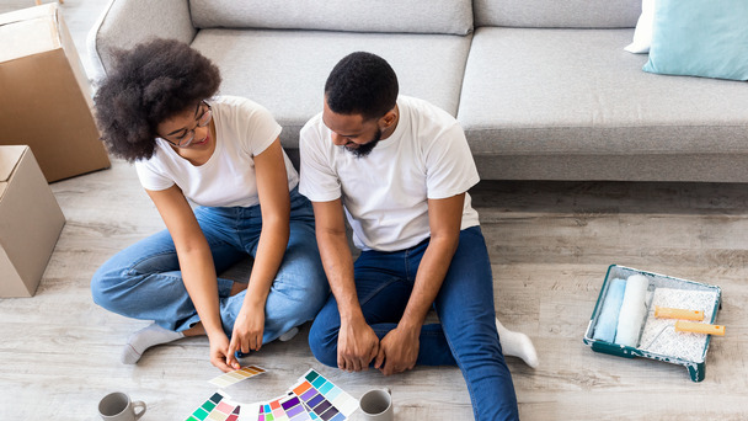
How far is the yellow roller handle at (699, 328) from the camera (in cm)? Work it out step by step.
Endpoints: (674, 325), (725, 330)
Real span ≈ 13.2 cm
Span in the image = √((725 - 674)² + (330 - 325)²) = 51 px
Focal length ≈ 770 px
Distance = focal length · real span / span in the image = 770 · 13.2 / 51 = 199.3 cm
